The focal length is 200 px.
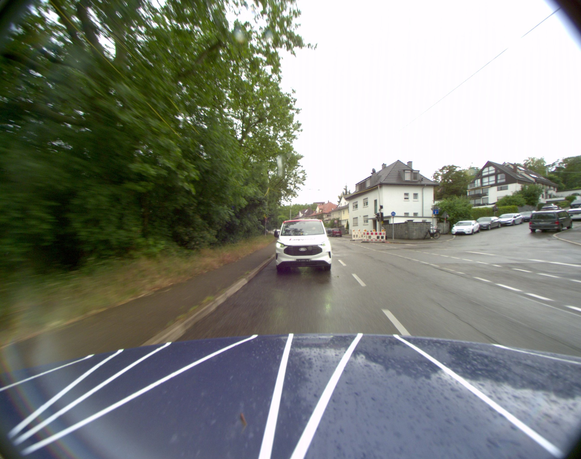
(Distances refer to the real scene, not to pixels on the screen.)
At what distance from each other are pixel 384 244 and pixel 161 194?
17496mm

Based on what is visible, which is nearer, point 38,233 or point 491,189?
point 38,233

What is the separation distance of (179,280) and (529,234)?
29.2 meters

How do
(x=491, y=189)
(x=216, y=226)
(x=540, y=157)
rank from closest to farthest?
(x=216, y=226) < (x=491, y=189) < (x=540, y=157)

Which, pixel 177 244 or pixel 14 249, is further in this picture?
pixel 177 244

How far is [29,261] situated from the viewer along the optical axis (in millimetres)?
4858

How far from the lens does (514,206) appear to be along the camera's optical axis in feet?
110

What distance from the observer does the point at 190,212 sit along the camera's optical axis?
25.2 ft

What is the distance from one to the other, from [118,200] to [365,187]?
34811mm

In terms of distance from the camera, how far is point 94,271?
505 centimetres

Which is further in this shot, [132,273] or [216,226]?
[216,226]

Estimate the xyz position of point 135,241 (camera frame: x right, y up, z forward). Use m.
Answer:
(-4.42, -0.28, 5.80)

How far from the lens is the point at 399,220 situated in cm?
2599

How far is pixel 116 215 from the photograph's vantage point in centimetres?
572

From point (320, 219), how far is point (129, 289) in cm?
6693

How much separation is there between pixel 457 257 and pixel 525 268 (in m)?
3.01

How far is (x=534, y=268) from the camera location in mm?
7097

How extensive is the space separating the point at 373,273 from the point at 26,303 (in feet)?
27.6

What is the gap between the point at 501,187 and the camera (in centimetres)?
5382

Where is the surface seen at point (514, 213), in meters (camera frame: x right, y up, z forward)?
(36.18, 3.03, 33.17)

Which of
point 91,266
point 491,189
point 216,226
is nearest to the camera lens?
point 91,266

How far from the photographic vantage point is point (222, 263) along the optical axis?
7.98 metres

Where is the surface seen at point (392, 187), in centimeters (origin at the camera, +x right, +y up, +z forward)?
(1450, 640, 2940)
